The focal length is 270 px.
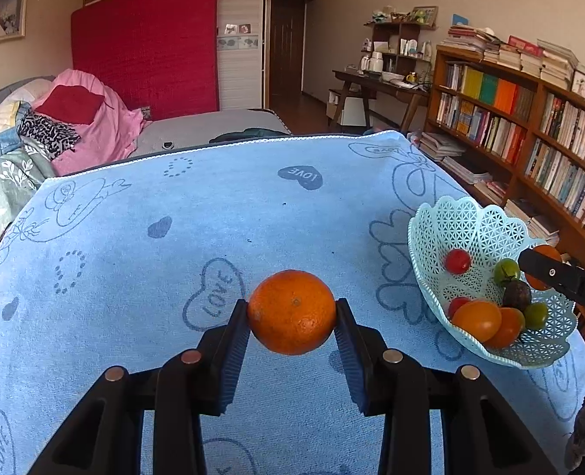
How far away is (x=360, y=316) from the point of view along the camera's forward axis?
22.3cm

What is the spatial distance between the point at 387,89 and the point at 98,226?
6.231 ft

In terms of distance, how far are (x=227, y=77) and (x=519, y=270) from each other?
3355mm

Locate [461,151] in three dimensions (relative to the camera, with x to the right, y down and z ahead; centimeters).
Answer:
(115.3, -58.7, 148.4)

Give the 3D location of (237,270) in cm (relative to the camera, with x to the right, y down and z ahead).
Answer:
(-5.4, 3.2, 25.7)

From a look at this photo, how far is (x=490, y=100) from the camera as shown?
1.071m

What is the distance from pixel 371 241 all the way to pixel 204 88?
294.7 cm

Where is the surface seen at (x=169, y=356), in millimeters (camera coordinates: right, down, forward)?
(-99, 96, 183)

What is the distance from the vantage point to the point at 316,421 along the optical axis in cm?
15.6

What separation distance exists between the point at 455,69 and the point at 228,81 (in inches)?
98.99

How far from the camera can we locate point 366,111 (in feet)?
8.639

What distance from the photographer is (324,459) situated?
0.133 m

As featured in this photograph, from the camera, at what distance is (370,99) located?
8.362 feet

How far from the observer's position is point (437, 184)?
402 mm

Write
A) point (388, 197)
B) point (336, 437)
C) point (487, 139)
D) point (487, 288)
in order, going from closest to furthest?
point (336, 437) < point (487, 288) < point (388, 197) < point (487, 139)

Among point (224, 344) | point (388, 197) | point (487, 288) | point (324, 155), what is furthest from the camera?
point (324, 155)

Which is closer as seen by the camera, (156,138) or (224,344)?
(224,344)

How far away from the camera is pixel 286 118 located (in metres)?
3.229

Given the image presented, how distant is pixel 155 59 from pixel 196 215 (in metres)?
2.945

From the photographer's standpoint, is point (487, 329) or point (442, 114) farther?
point (442, 114)

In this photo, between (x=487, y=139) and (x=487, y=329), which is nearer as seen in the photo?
(x=487, y=329)

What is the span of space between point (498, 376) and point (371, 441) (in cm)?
13.5

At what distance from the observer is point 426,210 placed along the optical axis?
0.255 metres
